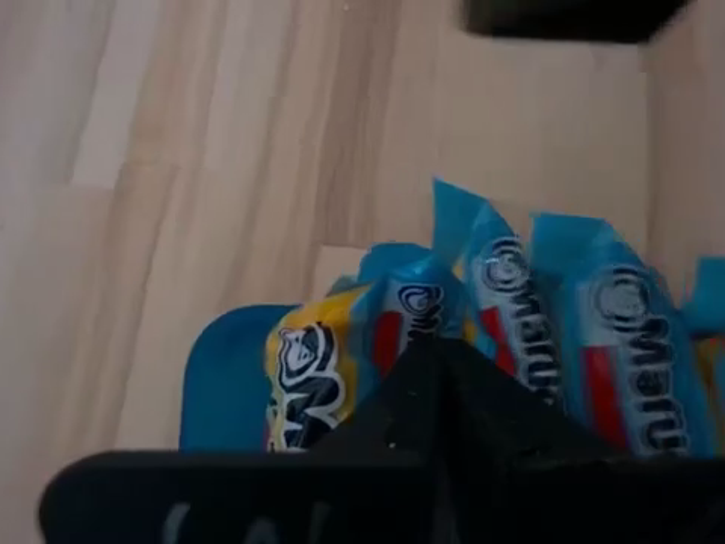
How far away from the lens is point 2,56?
241 mm

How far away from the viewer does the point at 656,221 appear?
7.55 inches

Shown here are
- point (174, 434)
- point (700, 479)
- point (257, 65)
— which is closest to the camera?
point (700, 479)

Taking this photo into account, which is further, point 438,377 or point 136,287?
point 136,287

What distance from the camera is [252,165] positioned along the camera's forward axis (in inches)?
8.50

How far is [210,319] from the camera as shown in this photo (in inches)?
7.97

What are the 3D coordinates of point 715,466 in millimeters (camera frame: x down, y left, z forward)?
(14, -26, 33)

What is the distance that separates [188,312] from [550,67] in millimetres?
187

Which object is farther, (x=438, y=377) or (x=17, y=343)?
(x=17, y=343)

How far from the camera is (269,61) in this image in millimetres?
226

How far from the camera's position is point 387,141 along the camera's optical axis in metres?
0.212

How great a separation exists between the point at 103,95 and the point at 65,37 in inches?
1.52

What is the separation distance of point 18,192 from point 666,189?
0.912 feet

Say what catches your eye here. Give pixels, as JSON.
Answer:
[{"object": "flat blue plastic tray", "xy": [222, 377]}]

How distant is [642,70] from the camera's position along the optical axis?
0.206 metres

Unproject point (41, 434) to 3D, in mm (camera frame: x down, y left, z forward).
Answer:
(64, 126, 199)

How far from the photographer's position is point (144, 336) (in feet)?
0.670

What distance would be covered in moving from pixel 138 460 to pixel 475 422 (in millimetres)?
49
